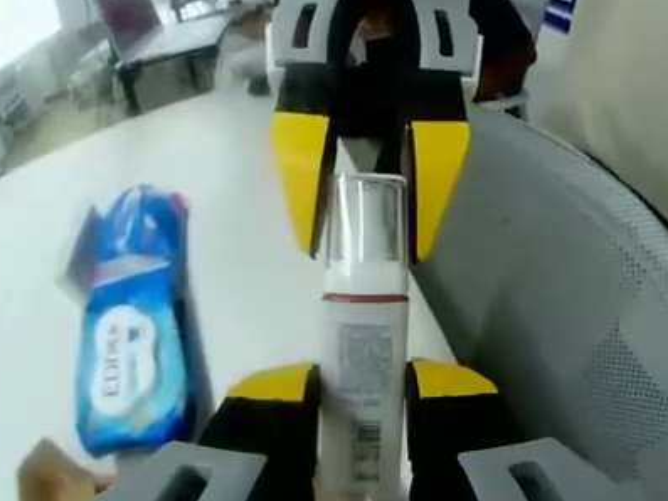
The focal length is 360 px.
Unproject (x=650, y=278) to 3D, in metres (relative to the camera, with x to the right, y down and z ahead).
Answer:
(0.198, 0.026, 0.159)

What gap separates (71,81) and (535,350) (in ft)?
9.14

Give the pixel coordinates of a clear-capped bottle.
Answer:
[362, 343]

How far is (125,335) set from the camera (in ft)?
0.91

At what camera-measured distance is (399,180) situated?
0.11m

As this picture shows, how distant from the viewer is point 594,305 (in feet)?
0.66

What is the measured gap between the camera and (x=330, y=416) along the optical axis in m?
0.10

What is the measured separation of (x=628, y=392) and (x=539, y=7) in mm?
1398

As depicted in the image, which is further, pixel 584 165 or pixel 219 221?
pixel 219 221

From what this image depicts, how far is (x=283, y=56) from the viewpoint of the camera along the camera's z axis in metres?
0.12

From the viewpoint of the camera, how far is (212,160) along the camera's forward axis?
507mm

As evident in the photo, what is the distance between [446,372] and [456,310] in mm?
246

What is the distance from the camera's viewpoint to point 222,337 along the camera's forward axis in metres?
0.31

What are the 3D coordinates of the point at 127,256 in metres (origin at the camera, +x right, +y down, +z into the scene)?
(-0.216, 0.012, 0.326)

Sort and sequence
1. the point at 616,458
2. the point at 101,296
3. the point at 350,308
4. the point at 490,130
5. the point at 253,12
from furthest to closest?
1. the point at 253,12
2. the point at 101,296
3. the point at 490,130
4. the point at 616,458
5. the point at 350,308

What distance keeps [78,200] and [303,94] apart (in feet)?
1.86

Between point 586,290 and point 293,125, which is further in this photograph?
point 586,290

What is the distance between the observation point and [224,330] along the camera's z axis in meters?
0.32
